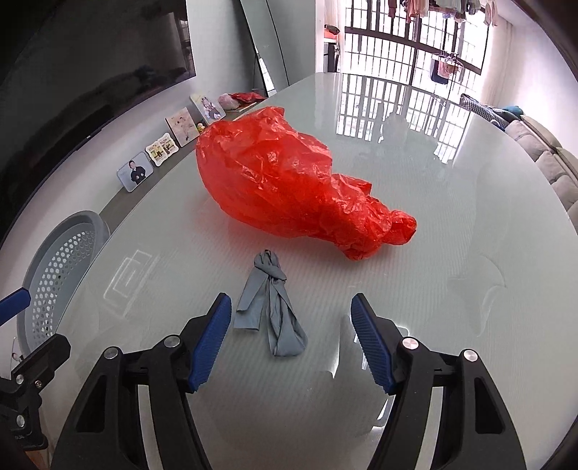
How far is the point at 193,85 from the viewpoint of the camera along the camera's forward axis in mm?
985

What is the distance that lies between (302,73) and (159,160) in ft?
5.043

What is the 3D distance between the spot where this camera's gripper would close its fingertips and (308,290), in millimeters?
16

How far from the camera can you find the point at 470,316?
11.6 cm

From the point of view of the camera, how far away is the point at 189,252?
0.512ft

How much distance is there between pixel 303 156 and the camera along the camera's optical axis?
0.105 meters

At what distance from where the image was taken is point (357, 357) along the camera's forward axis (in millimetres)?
110

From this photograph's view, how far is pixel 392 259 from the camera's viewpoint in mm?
148

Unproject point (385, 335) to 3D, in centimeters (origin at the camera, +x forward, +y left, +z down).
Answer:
(7.9, -3.9, 3.6)

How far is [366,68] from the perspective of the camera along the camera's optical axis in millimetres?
2452

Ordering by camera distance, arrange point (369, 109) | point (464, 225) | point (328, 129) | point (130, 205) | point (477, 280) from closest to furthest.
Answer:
point (477, 280)
point (464, 225)
point (328, 129)
point (369, 109)
point (130, 205)

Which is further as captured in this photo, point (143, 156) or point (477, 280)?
point (143, 156)

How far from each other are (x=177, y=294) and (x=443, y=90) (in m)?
3.783

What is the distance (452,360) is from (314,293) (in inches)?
3.54

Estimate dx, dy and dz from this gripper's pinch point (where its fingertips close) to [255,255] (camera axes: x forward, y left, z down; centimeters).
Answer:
(2.4, 2.5, -3.0)

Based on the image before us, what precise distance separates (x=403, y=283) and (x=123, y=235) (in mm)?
243

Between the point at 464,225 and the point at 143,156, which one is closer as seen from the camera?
the point at 464,225

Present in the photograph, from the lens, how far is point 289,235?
0.473 ft

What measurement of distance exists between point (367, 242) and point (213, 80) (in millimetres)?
1597

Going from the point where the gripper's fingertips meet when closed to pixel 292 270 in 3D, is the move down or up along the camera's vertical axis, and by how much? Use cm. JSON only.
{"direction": "up", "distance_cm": 2.0}

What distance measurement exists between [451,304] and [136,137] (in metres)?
1.225

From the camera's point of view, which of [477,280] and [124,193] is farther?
[124,193]

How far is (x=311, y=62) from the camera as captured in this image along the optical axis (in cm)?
147.3

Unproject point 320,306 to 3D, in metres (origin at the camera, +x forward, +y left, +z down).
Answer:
(0.130, -0.018, 0.037)

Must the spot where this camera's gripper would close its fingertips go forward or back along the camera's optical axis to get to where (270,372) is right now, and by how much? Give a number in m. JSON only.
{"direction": "back", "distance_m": 0.022}

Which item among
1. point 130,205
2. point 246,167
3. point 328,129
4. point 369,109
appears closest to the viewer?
point 246,167

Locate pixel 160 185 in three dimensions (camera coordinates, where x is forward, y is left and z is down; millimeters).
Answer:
(212, 144, -68)
